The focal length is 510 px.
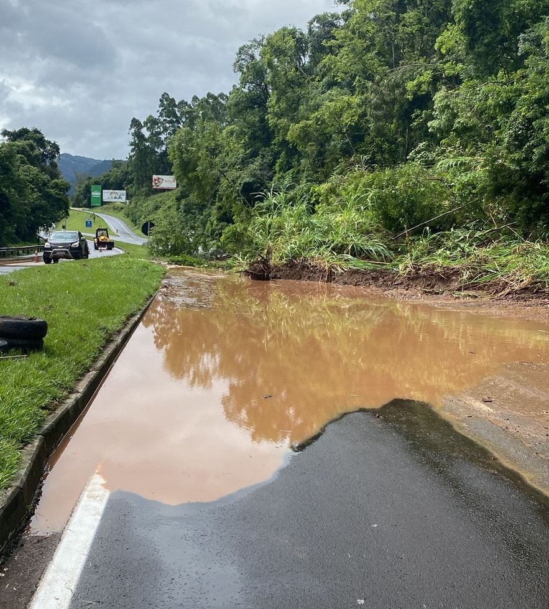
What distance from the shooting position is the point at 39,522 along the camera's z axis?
10.6 ft

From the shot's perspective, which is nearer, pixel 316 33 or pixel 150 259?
pixel 150 259

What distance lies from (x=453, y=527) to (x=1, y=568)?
2.54 metres

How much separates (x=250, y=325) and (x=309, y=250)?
9.29 m

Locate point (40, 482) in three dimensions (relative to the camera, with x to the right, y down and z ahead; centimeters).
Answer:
(-169, 128, 371)

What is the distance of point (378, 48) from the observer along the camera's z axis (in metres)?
40.2

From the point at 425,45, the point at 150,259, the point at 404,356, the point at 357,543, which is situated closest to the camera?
the point at 357,543

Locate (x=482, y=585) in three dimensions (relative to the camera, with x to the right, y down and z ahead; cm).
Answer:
(104, 140, 257)

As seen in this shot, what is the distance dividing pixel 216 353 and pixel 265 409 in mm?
2611

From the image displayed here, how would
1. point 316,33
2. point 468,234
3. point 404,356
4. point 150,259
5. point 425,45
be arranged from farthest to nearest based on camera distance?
1. point 316,33
2. point 425,45
3. point 150,259
4. point 468,234
5. point 404,356

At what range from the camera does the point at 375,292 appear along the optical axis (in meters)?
15.2

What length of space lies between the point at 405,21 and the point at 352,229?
2943 centimetres

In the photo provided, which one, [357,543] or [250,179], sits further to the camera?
[250,179]

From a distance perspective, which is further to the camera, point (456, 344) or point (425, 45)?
point (425, 45)

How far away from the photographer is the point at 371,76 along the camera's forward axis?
42.7 meters

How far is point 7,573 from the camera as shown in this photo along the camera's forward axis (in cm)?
268

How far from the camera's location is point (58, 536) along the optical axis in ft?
9.96

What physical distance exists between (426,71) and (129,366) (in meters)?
32.3

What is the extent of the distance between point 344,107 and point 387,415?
3562 cm

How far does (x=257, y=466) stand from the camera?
3.95 metres

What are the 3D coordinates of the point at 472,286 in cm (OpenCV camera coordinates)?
(533, -49, 1385)

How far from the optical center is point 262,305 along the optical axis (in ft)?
42.1

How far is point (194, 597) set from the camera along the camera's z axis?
8.16 ft
